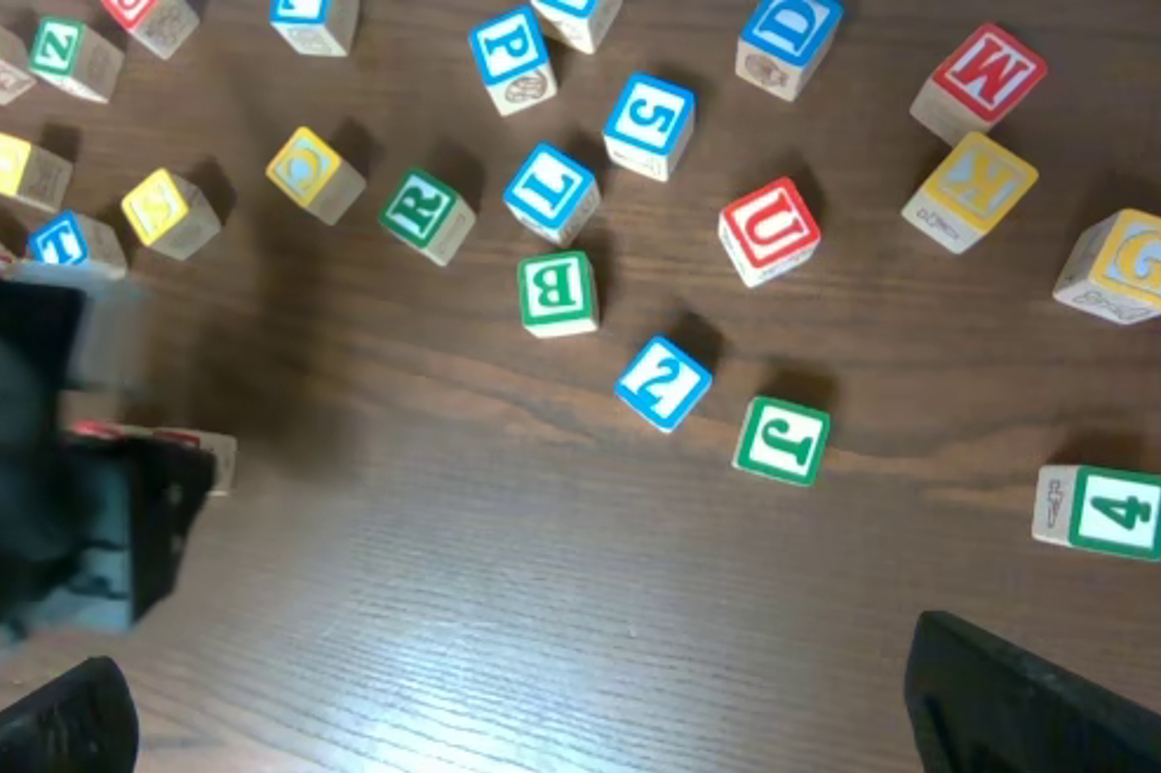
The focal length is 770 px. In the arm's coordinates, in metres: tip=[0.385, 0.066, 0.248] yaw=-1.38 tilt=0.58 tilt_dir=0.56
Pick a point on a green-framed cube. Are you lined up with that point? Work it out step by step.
Green-framed cube: at (786, 433)
Spot straight below the gripper: (629, 559)
Offset right in the image ≈ 0.064 m
Offset up in the image ≈ 0.053 m
Image right, in the arm's axes = (cos(yaw), sin(yaw)) = (cos(-1.38), sin(-1.38)) = (0.190, -0.982)
Image up, in the arm's axes = (-sin(yaw), cos(yaw)) = (0.982, 0.190)
Move = offset right × image right + offset up × image up = 0.064 × (0.190, -0.982) + 0.053 × (0.982, 0.190) = (0.064, -0.053) m
Goal = tip + move = (0.385, 0.066) + (0.064, -0.053) = (0.449, 0.013) m
Length of the move = √(0.064² + (-0.053)²) = 0.083 m
Lined up (within 0.02 m)? 0.083 ≥ 0.02, so no
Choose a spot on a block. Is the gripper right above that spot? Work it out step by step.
Block: at (988, 74)
Spot straight below the gripper: (629, 559)
Offset right in the image ≈ 0.142 m
Offset up in the image ≈ 0.188 m
Image right, in the arm's axes = (cos(yaw), sin(yaw)) = (cos(-1.38), sin(-1.38)) = (0.190, -0.982)
Image up, in the arm's axes = (-sin(yaw), cos(yaw)) = (0.982, 0.190)
Move = offset right × image right + offset up × image up = 0.142 × (0.190, -0.982) + 0.188 × (0.982, 0.190) = (0.212, -0.104) m
Goal = tip + move = (0.385, 0.066) + (0.212, -0.104) = (0.597, -0.038) m
Length of the move = √(0.212² + (-0.104)²) = 0.236 m
Lined up (within 0.02 m)? 0.236 ≥ 0.02, so no
